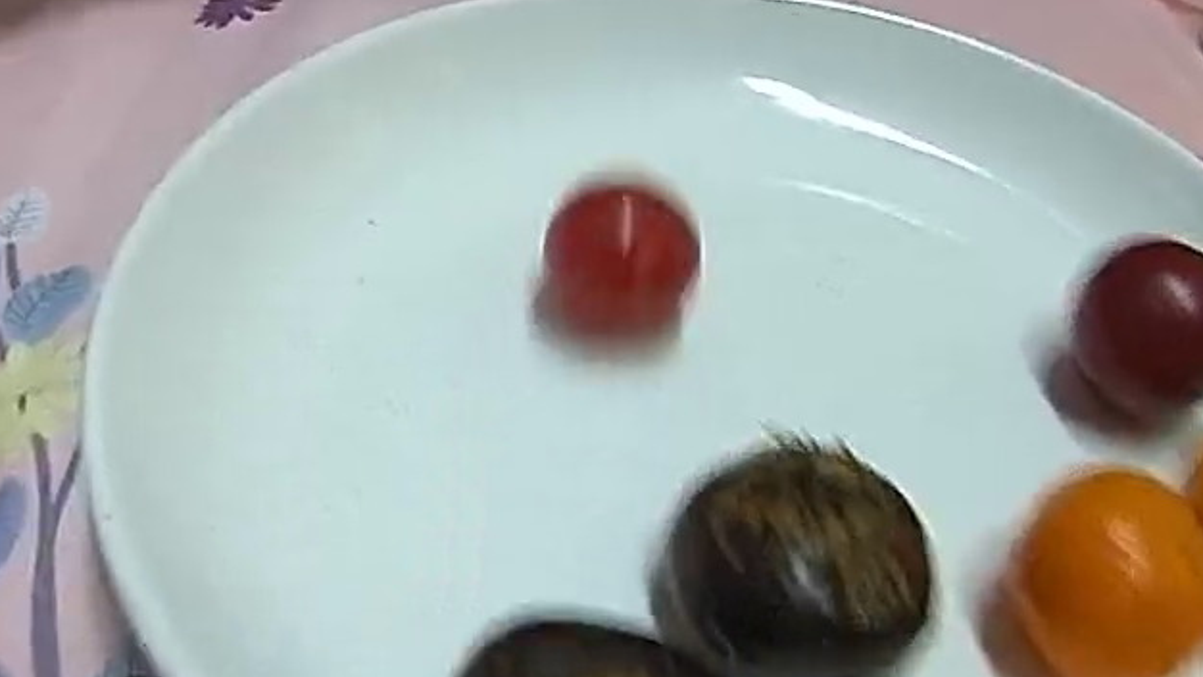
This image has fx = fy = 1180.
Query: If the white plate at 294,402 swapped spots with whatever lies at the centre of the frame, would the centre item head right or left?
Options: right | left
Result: left
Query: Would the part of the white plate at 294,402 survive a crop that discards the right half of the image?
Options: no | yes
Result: yes
